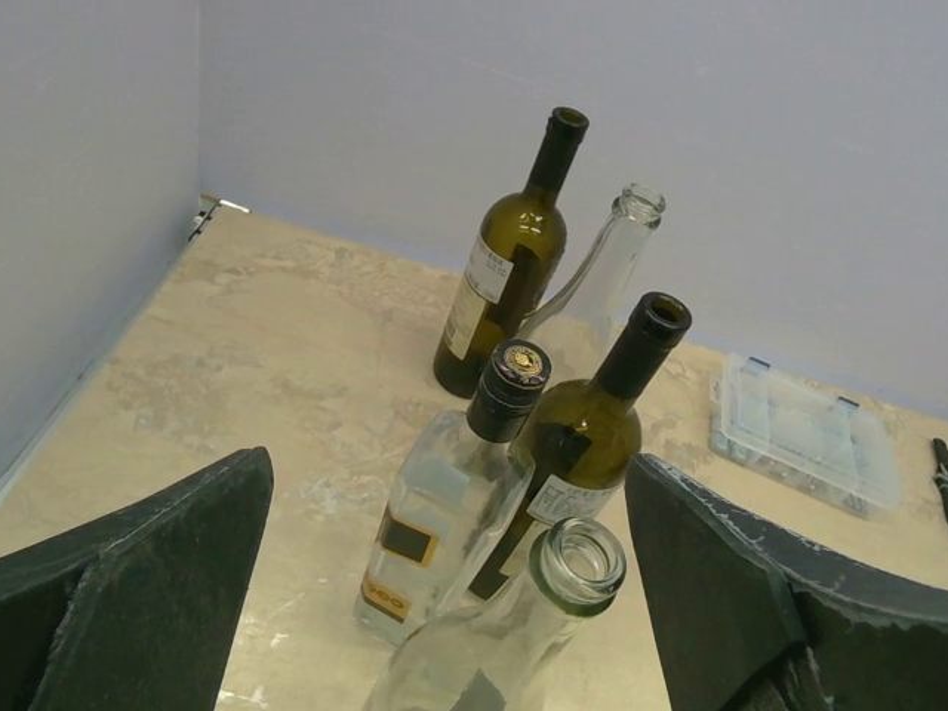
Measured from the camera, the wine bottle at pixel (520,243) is 52cm away.
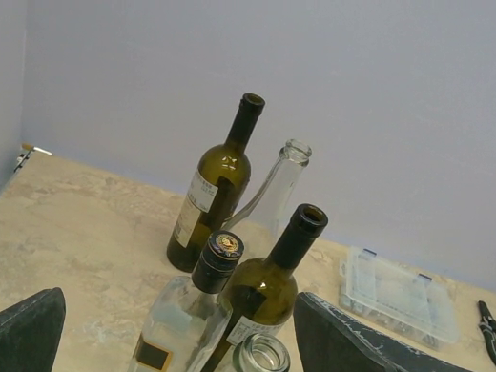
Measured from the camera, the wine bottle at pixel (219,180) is 55cm away.
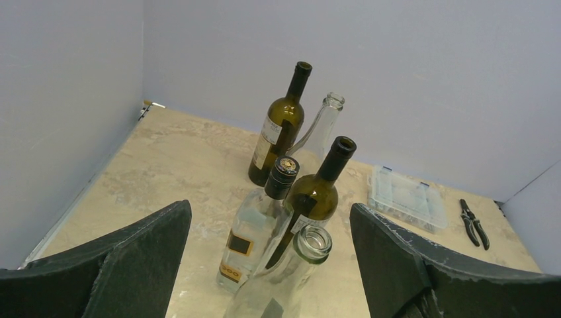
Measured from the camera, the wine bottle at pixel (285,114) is 55cm away.
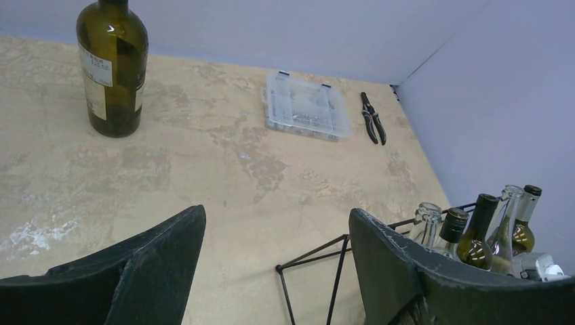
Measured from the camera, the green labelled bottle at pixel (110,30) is 32cm away.
